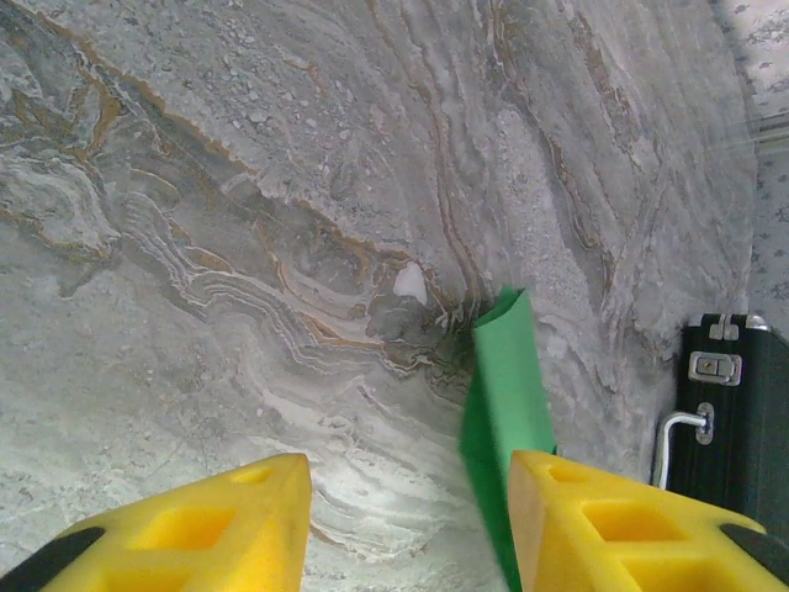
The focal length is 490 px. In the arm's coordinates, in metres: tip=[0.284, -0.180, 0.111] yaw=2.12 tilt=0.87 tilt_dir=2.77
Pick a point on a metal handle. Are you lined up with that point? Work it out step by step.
Metal handle: pixel (703, 419)
Going straight down, the gripper lands at: (210, 407)
Error right in the image ~ 0.413 m
Error up in the image ~ -0.062 m
Image right, in the arm's axes = (cos(yaw), sin(yaw)) = (cos(2.12), sin(2.12)) = (-0.522, 0.853)
Image up, in the arm's axes = (-sin(yaw), cos(yaw)) = (-0.853, -0.522)
Move = error right * image right + error up * image up = 0.413 * (-0.522, 0.853) + (-0.062) * (-0.853, -0.522) = (-0.163, 0.385) m
Goal = tip + move = (0.284, -0.180) + (-0.163, 0.385) = (0.121, 0.205) m
Length of the move = sqrt((-0.163)**2 + 0.385**2) = 0.418 m
Lined up (within 0.02 m)? 0.418 >= 0.02, so no
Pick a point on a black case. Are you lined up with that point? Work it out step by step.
Black case: pixel (732, 465)
Going straight down, the gripper lands at: (210, 407)
Error right in the image ~ 0.414 m
Error up in the image ~ -0.097 m
Image right, in the arm's axes = (cos(yaw), sin(yaw)) = (cos(2.12), sin(2.12)) = (-0.522, 0.853)
Image up, in the arm's axes = (-sin(yaw), cos(yaw)) = (-0.853, -0.522)
Move = error right * image right + error up * image up = 0.414 * (-0.522, 0.853) + (-0.097) * (-0.853, -0.522) = (-0.133, 0.404) m
Goal = tip + move = (0.284, -0.180) + (-0.133, 0.404) = (0.151, 0.224) m
Length of the move = sqrt((-0.133)**2 + 0.404**2) = 0.425 m
Lined up (within 0.02 m)? 0.425 >= 0.02, so no
